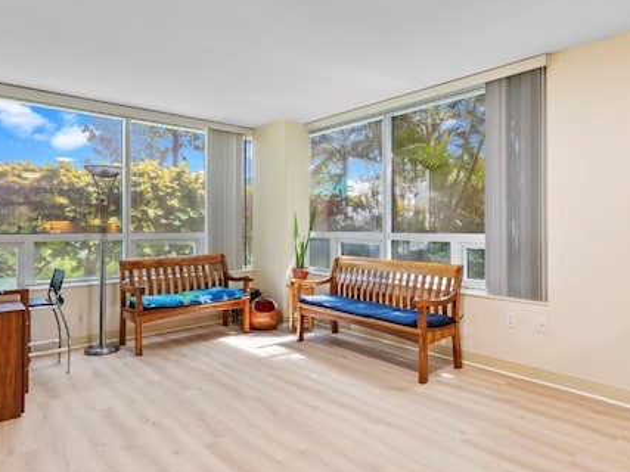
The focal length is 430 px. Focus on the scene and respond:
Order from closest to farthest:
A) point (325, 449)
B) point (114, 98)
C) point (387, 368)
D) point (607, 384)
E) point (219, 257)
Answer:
point (325, 449), point (607, 384), point (387, 368), point (114, 98), point (219, 257)

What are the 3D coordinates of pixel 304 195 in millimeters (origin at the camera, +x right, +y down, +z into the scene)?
(-117, -494, 5222)

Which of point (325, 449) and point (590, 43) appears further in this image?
point (590, 43)

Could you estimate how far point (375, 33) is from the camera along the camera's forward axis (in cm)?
271

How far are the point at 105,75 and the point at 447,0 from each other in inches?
108

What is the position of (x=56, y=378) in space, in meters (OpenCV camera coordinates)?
(-1.96, 1.08, 3.41)

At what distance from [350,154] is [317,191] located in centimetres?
64

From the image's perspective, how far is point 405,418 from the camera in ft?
8.64

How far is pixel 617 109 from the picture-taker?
2744 millimetres

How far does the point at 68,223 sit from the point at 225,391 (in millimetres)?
2464

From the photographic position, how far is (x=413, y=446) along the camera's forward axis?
7.55 feet

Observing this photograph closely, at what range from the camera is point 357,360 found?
3.74 meters

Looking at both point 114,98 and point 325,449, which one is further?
point 114,98

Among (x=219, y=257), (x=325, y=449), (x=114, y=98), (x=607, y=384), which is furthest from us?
(x=219, y=257)

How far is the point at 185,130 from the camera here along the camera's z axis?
5.00 meters

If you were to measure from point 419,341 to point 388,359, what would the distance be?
63 cm

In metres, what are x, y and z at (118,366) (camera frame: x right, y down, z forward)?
(-1.62, 1.08, 3.67)

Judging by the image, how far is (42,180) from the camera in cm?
417

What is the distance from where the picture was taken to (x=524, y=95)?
10.5ft

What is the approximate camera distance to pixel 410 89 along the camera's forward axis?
385cm

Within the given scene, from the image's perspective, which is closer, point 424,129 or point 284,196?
point 424,129

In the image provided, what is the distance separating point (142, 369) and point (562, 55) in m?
4.01

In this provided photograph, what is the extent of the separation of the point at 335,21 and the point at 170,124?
2.84m
